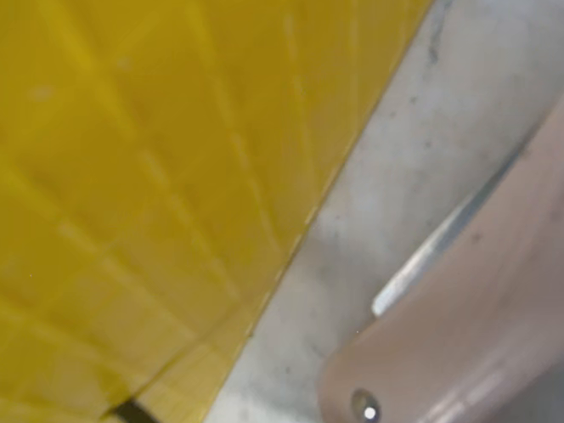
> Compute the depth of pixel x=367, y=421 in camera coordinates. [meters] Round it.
0.10
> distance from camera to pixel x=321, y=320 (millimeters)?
109
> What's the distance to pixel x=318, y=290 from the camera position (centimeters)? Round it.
11
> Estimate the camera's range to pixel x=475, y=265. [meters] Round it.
0.08
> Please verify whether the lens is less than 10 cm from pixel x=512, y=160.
yep
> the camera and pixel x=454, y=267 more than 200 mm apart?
nope
